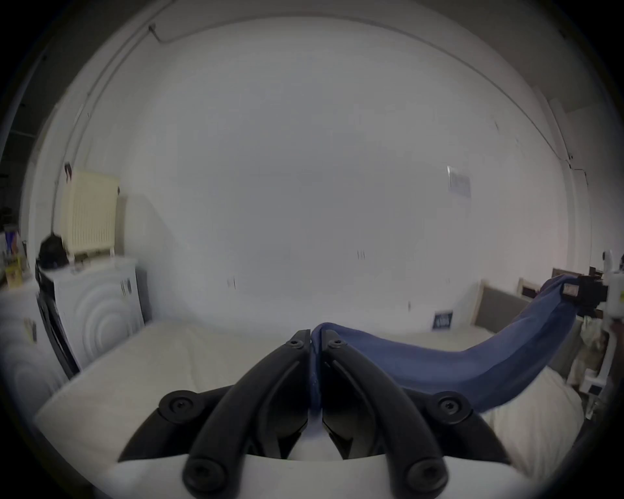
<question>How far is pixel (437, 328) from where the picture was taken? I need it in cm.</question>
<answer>Pixel (437, 328) is at a depth of 95.2 cm.</answer>
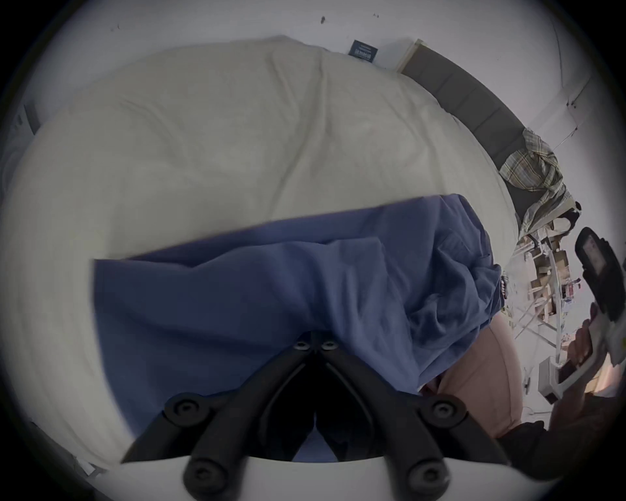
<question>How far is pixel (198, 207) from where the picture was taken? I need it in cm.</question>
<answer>Pixel (198, 207) is at a depth of 12.1 cm.</answer>
